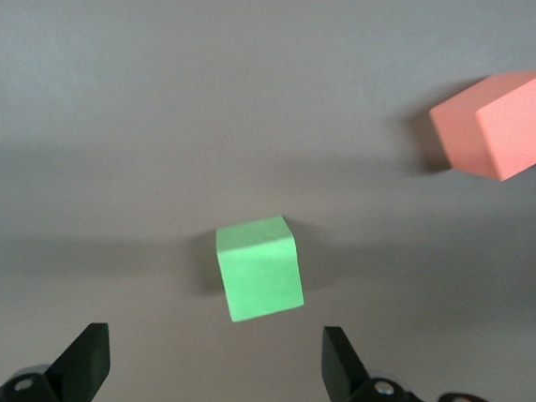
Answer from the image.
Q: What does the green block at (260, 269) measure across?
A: 2.4 in wide.
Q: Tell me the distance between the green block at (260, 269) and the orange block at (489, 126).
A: About 7.6 in apart.
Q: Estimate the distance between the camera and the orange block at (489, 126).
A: 9.9 in or so.
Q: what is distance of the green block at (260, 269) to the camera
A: About 11.1 in from the camera.
